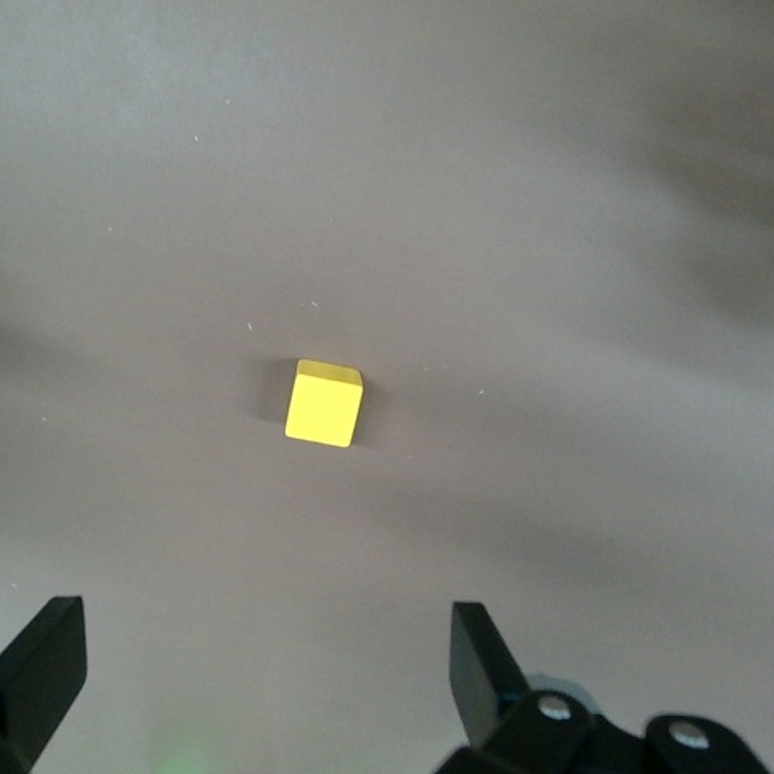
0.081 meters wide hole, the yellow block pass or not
Yes
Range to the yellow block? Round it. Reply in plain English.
I'd estimate 0.46 meters.
